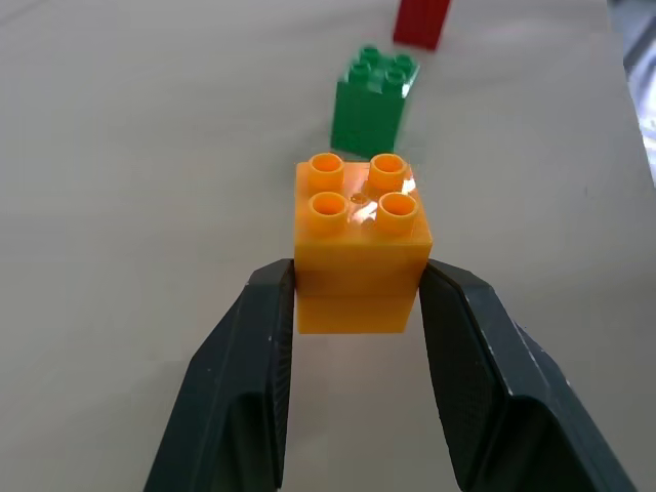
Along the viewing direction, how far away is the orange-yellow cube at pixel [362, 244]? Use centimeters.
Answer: 9
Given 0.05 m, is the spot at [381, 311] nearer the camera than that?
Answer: No.
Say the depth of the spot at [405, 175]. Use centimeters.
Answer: 10
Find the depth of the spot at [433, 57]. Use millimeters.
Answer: 255
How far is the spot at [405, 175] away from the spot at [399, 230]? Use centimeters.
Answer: 2
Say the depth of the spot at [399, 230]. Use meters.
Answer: 0.09
